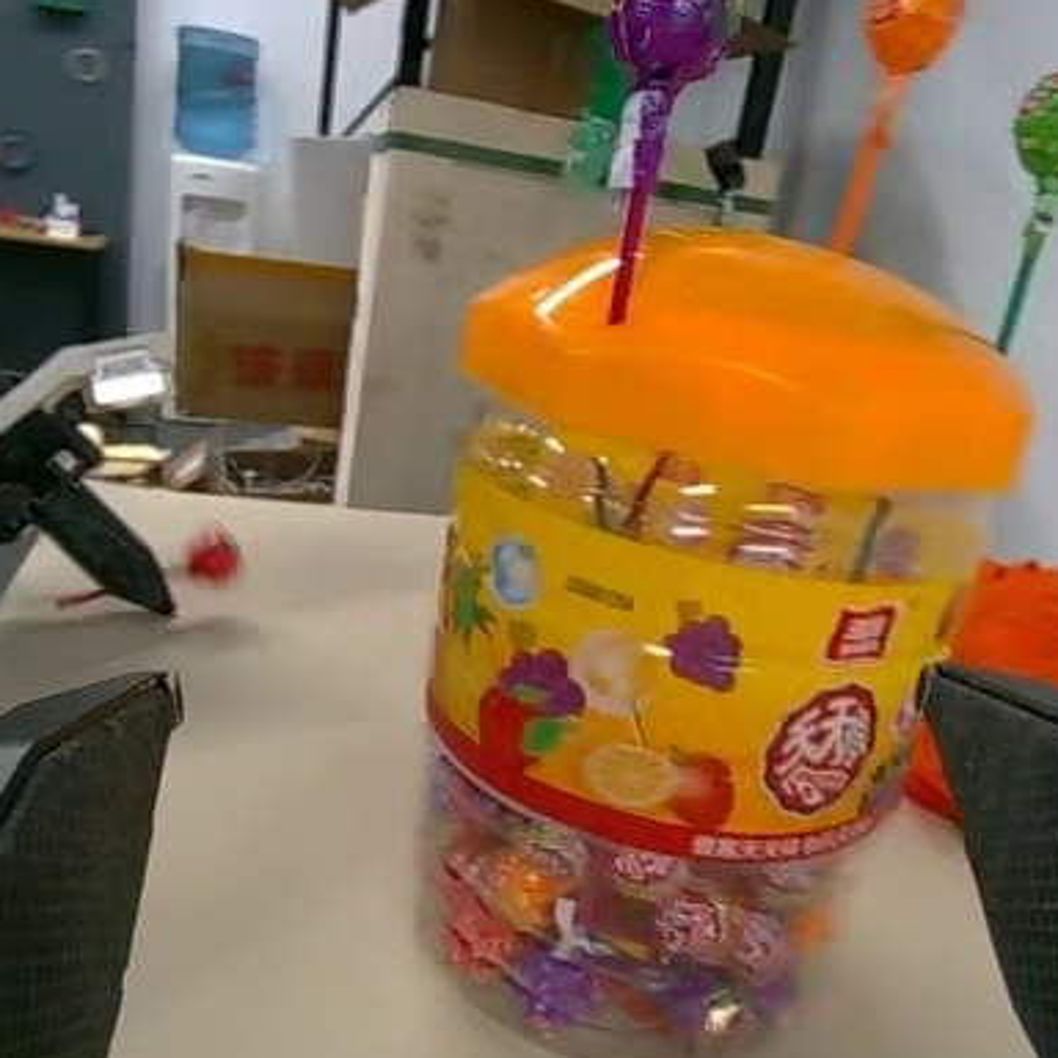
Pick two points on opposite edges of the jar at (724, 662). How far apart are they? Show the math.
Actual size ≈ 13.7 cm
Edge pixels: (445, 561), (916, 732)
Size in the image = √((916 - 445)² + (732 - 561)²) = 501 px
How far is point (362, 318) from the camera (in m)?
1.13
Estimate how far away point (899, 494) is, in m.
0.26
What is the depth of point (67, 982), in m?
0.08
